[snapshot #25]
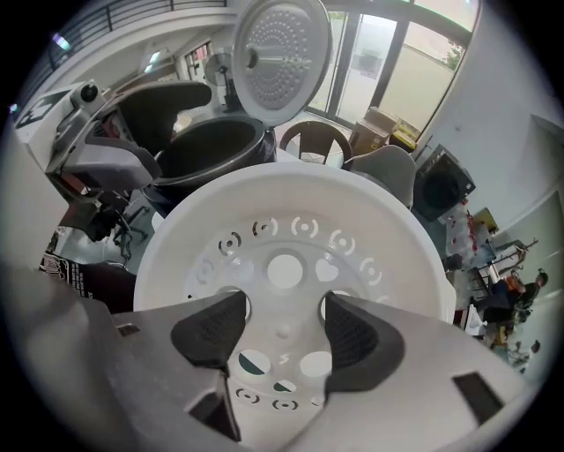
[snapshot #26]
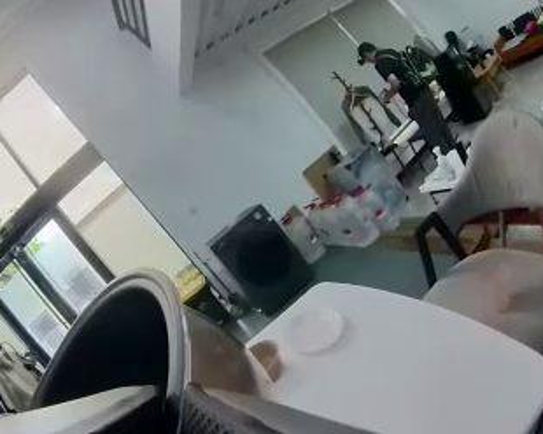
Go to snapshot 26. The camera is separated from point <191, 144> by 11ft.
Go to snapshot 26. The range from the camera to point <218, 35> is 11ft.
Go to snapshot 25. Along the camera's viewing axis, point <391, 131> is 5ft out.
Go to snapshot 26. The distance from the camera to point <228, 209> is 11ft.
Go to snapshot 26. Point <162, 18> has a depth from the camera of 7ft.
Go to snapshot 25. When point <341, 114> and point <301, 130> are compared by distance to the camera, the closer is point <301, 130>.
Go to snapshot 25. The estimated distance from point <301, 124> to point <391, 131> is 6ft.
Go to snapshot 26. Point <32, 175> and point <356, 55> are 17ft apart.
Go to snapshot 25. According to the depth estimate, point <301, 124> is 3ft from the camera.
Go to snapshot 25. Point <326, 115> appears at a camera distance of 9ft.
